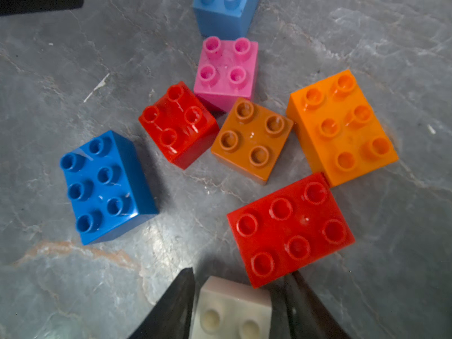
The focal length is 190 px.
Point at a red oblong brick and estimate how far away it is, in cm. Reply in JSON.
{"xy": [290, 228], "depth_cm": 8.3}
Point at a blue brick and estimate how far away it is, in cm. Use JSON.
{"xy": [107, 187], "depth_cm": 9.7}
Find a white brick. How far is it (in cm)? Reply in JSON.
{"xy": [233, 308], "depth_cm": 7.8}
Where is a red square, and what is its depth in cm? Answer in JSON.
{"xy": [177, 124], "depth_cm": 10.0}
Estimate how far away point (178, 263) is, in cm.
10.4
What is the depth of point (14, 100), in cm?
13.9
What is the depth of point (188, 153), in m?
0.102
